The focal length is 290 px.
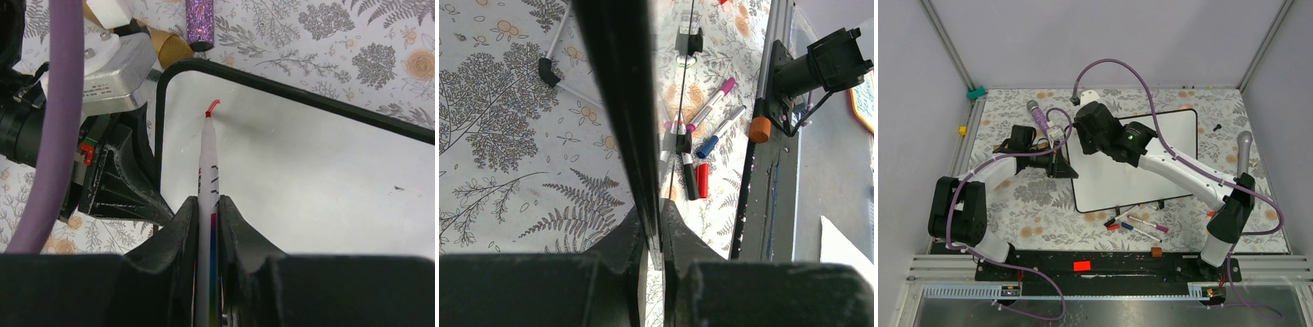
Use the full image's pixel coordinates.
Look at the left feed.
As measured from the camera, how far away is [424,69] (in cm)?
39.4

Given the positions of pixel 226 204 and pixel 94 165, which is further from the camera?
pixel 94 165

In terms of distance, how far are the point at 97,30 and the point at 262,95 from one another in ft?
0.312

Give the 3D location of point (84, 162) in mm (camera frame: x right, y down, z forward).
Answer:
(-85, 0, 185)

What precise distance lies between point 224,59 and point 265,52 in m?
0.057

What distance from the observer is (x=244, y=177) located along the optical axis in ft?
0.623

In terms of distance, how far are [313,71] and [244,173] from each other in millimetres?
276

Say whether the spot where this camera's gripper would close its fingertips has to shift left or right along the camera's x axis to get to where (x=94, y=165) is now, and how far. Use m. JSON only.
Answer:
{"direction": "left", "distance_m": 0.075}

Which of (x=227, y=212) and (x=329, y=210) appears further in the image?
(x=329, y=210)

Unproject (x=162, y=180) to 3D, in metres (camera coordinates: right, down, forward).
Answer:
(-0.042, 0.013, 0.226)

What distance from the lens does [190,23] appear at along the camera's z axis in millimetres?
390

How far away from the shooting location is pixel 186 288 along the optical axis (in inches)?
2.93

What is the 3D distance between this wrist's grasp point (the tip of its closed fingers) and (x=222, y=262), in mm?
56

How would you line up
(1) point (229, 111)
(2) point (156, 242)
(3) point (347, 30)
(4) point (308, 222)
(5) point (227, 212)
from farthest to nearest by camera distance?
(3) point (347, 30)
(4) point (308, 222)
(1) point (229, 111)
(5) point (227, 212)
(2) point (156, 242)

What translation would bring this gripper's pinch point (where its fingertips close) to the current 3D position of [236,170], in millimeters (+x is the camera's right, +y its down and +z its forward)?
(16, -15, 39)

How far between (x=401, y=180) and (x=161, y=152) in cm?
14.2

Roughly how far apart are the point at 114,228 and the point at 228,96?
0.319 meters

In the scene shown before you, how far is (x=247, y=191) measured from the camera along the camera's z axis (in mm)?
201

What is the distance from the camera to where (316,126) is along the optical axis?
0.482ft

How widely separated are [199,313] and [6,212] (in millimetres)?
441

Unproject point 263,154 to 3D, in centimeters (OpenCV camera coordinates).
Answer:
(2.7, -0.5, 17.0)

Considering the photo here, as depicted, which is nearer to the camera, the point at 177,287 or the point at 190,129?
the point at 177,287

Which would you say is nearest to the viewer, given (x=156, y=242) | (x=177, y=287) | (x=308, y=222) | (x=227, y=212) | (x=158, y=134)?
(x=177, y=287)

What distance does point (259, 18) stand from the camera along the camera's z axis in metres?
0.413

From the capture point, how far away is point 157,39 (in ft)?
1.228

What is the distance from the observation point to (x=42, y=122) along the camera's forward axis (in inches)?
7.56

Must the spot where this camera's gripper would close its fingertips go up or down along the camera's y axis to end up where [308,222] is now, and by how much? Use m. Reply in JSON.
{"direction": "down", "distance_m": 0.022}
